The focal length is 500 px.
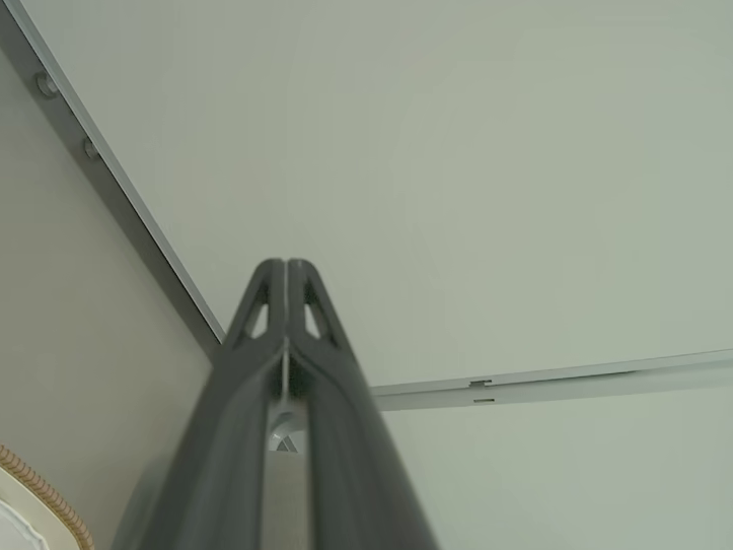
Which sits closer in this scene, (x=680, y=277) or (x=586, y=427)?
(x=680, y=277)

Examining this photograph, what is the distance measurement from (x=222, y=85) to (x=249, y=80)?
3.4 cm

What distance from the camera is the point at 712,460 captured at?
0.957m

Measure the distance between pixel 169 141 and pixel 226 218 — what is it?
0.133 metres

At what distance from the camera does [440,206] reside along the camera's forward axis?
2.137 ft

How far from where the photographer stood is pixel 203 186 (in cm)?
64.0

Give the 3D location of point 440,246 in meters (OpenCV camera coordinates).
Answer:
(0.097, -0.040, 0.692)

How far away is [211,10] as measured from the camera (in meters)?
0.496

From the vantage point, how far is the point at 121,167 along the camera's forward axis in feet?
2.043

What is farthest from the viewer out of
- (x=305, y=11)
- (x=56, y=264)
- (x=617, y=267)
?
(x=617, y=267)

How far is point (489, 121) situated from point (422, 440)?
2.088 feet

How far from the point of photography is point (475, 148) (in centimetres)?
59.8

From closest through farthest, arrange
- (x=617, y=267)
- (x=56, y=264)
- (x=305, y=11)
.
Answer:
(x=305, y=11) → (x=56, y=264) → (x=617, y=267)

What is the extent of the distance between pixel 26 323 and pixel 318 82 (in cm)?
44.6

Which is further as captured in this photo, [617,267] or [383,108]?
[617,267]

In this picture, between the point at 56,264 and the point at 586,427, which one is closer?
the point at 56,264

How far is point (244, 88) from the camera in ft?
1.813

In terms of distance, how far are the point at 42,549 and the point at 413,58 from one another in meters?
0.596

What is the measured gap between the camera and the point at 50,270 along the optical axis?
569mm

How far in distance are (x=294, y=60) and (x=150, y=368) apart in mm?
508

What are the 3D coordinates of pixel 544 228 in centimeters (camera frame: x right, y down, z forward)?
(22.1, -6.0, 66.8)

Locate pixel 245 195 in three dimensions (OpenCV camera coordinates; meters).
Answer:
(-0.162, -0.109, 0.647)

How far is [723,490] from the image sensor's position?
101.5cm
